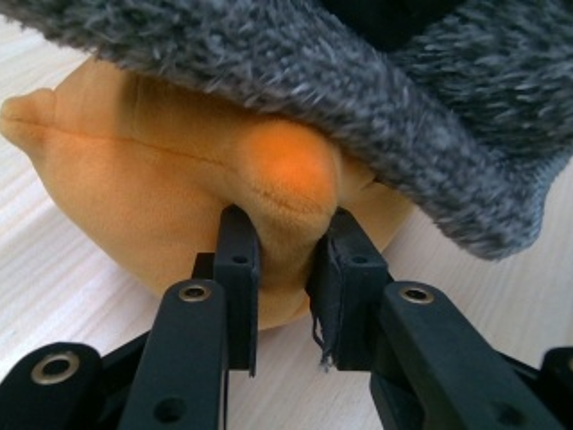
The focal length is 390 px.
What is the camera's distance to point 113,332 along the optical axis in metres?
0.15

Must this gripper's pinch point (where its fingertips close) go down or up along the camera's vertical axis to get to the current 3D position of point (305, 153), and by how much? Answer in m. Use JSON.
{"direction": "up", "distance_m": 0.020}

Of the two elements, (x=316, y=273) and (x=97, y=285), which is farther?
(x=97, y=285)

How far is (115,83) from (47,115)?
0.080 feet

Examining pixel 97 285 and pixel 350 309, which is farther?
pixel 97 285

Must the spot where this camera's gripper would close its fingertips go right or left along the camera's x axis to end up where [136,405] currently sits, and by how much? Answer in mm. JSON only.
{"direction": "left", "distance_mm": 17}

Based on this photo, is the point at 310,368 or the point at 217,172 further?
the point at 310,368

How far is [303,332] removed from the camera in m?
0.17

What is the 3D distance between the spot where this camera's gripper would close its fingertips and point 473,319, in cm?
11.3

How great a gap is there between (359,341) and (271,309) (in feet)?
0.10

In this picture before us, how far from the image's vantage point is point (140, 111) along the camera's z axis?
0.299 ft

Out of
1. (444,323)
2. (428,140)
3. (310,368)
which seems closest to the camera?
(444,323)

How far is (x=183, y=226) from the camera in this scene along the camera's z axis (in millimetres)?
98

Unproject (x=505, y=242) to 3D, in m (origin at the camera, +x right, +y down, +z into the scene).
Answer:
(0.054, 0.007, 0.100)

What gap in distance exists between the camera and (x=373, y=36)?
8.3 cm

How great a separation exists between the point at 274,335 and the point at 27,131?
11.8 cm

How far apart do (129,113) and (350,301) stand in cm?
6.7

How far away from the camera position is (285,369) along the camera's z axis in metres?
0.15

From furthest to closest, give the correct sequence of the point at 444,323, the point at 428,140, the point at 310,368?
the point at 310,368 → the point at 428,140 → the point at 444,323

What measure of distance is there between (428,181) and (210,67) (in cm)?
5.4

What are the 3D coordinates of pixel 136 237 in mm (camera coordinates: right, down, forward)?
(-40, 6, 101)

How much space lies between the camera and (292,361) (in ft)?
0.52

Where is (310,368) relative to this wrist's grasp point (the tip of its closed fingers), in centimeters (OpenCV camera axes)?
(1.0, 5.4, 4.3)

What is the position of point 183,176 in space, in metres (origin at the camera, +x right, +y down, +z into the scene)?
(-0.025, -0.009, 0.094)

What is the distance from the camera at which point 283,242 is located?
3.41 inches

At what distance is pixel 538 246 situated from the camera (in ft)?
0.69
